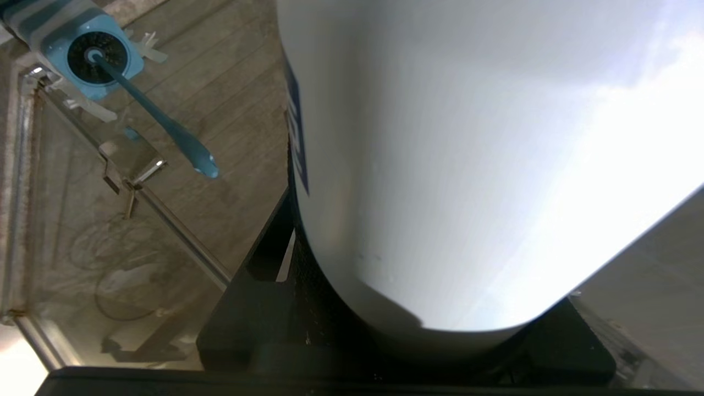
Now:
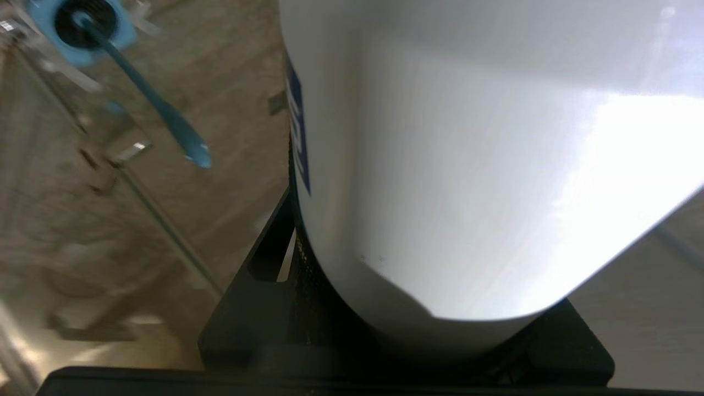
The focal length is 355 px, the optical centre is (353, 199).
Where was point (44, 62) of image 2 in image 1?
[68, 102]
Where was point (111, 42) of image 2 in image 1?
[123, 74]
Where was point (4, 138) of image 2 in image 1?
[44, 177]
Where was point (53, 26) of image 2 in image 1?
[68, 65]
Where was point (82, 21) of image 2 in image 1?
[94, 57]
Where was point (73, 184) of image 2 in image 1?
[110, 214]
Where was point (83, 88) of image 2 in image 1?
[105, 121]
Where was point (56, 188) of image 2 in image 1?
[95, 219]
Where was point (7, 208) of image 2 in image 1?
[55, 241]
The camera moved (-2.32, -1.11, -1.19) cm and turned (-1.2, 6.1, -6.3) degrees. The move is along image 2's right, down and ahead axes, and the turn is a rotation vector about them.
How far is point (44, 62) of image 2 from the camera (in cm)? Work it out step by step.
In image 1: (68, 102)
Lens distortion: small
Without the rotation = (68, 102) rotated by (1.2, -6.1, 6.3) degrees = (12, 48)
Parallax in x = 12 − 44 = -32 px
Pixels from centre = 12 − 353 = -341 px
Depth = (focal length × move right − pixels from centre × move ahead) / parallax = (355 × (-2.32) − (-341) × (-1.19)) / (-32) = (-823.6 − 405.79) / (-32) = -1229.39 / (-32) = 38.4 cm
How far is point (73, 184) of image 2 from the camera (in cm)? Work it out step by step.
In image 1: (110, 214)
Lens distortion: small
Without the rotation = (110, 214) rotated by (1.2, -6.1, 6.3) degrees = (50, 176)
Parallax in x = 50 − 73 = -23 px
Pixels from centre = 50 − 353 = -303 px
Depth = (focal length × move right − pixels from centre × move ahead) / parallax = (355 × (-2.32) − (-303) × (-1.19)) / (-23) = (-823.6 − 360.57) / (-23) = -1184.17 / (-23) = 51.5 cm
